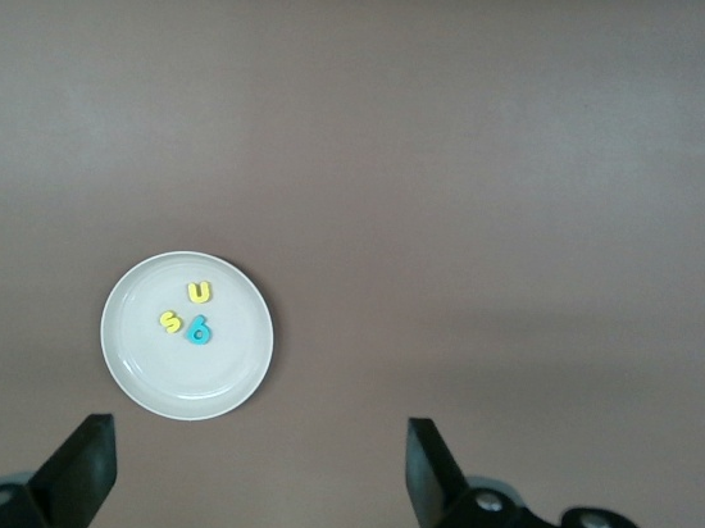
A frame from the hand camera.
need width of the beige plate
Use centimeters. about 19.9 centimetres
What is the distance between the camera and the beige plate? Use centimeters. about 59.2 centimetres
